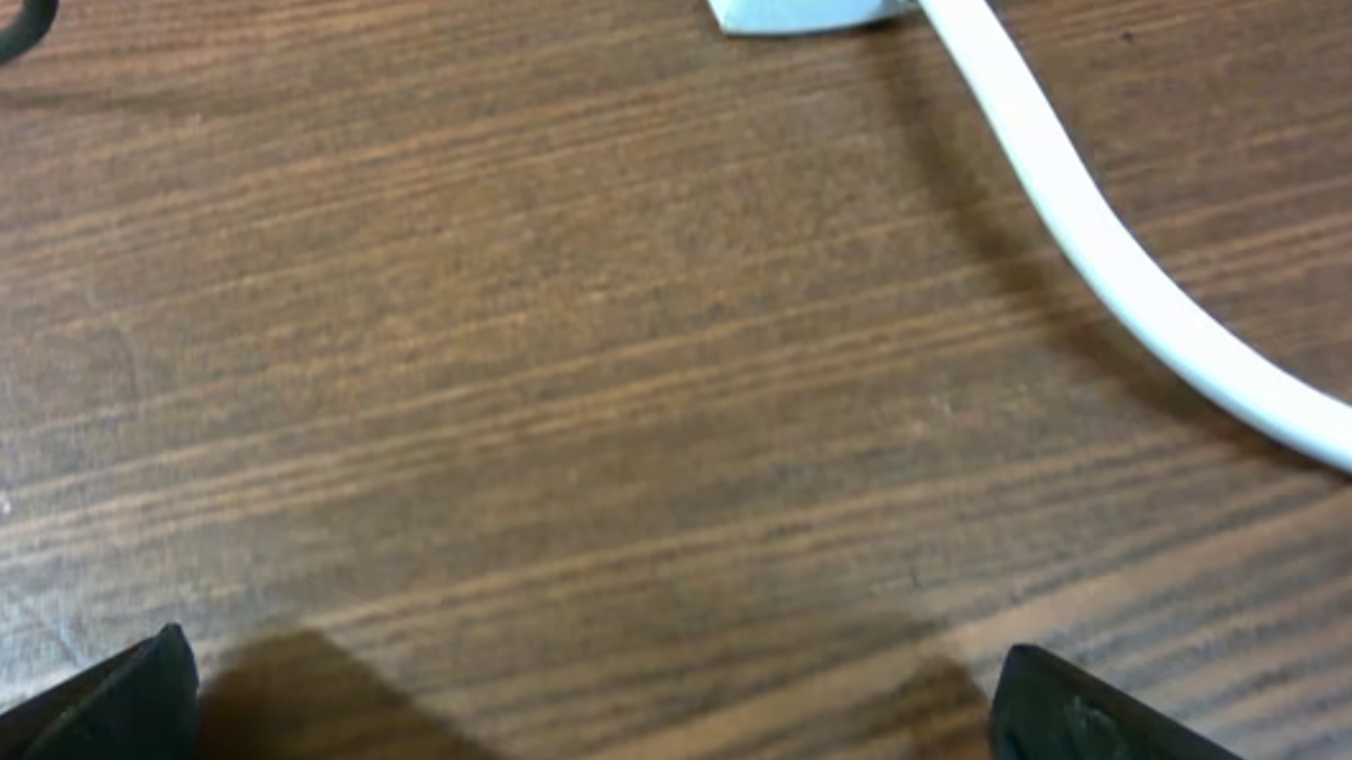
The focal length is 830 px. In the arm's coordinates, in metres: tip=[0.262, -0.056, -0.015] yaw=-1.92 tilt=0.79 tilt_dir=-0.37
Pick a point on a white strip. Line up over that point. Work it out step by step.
White strip: pixel (1350, 437)
Where the gripper would land: (595, 683)
Offset right in the picture ≈ 0.094 m
Offset up in the picture ≈ 0.030 m
Picture right, in the arm's axes = (cos(yaw), sin(yaw)) = (cos(-1.92), sin(-1.92)) = (-0.342, -0.940)
Picture up, in the arm's axes = (-sin(yaw), cos(yaw)) = (0.940, -0.342)
Move = offset right × picture right + offset up × picture up = 0.094 × (-0.342, -0.940) + 0.030 × (0.940, -0.342) = (-0.004, -0.099) m
New position = tip + move = (0.262, -0.056) + (-0.004, -0.099) = (0.258, -0.155) m
Length of the move = √((-0.004)² + (-0.099)²) = 0.099 m
Lined up before the move (within 0.02 m)? 0.099 ≥ 0.02, so no
